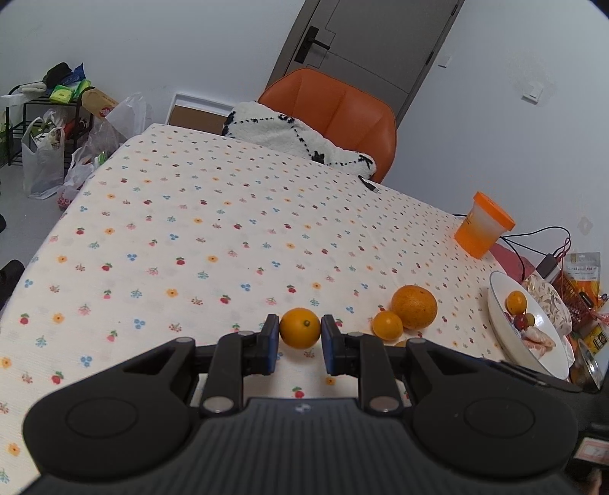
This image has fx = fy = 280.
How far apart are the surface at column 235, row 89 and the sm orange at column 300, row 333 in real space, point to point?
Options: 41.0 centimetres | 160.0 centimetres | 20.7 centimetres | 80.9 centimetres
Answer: 160.0 centimetres
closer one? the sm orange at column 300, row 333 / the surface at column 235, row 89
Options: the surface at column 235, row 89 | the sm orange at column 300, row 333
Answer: the sm orange at column 300, row 333
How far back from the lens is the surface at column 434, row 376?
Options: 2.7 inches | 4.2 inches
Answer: 2.7 inches
